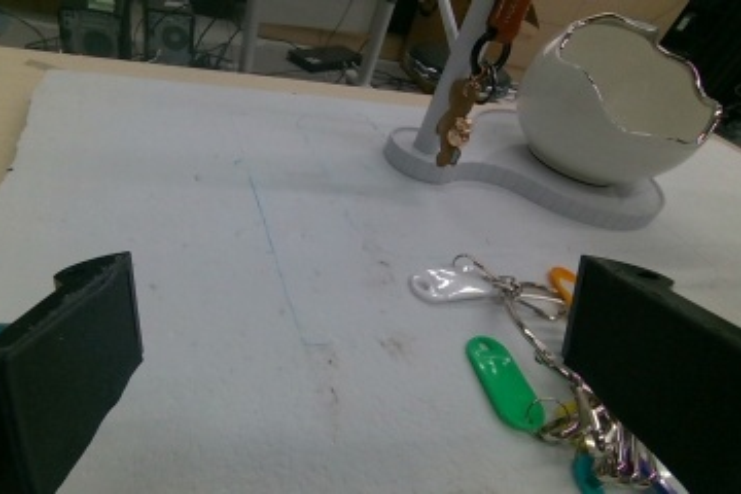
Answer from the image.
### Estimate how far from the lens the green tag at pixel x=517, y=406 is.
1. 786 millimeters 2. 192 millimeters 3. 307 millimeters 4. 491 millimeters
2

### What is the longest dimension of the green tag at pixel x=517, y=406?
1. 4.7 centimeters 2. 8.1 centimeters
1

